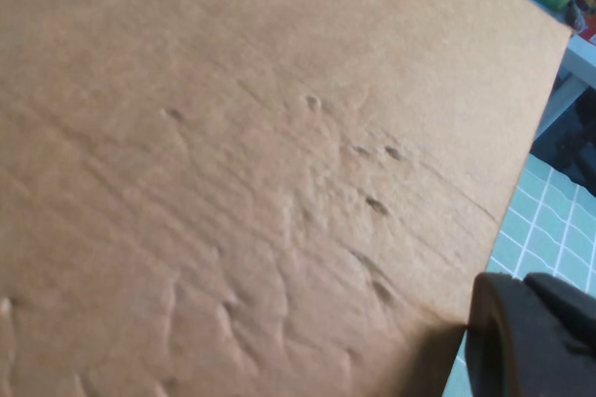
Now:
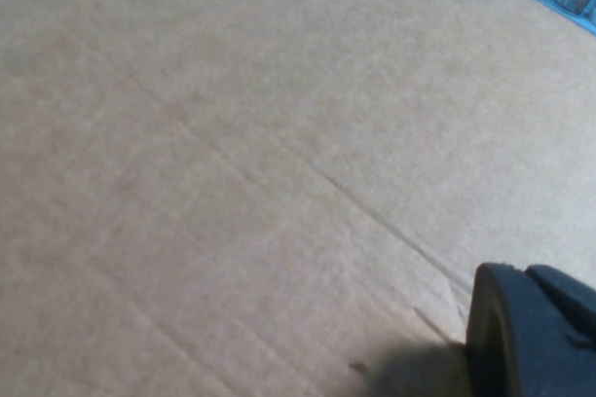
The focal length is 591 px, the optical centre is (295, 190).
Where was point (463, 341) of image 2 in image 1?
on the gripper
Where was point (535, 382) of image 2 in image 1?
on the gripper
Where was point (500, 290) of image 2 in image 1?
on the gripper
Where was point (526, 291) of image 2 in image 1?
on the gripper
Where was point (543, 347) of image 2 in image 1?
on the gripper
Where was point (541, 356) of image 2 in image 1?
on the gripper
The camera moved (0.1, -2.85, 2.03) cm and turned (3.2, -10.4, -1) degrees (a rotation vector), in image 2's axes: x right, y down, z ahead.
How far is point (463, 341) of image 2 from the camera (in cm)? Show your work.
In image 1: it moves with the camera, so can't triangulate
Depth by eye ~ 11.9 cm
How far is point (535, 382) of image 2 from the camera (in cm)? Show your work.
In image 1: it moves with the camera, so can't triangulate
Depth by eye ~ 7.7 cm
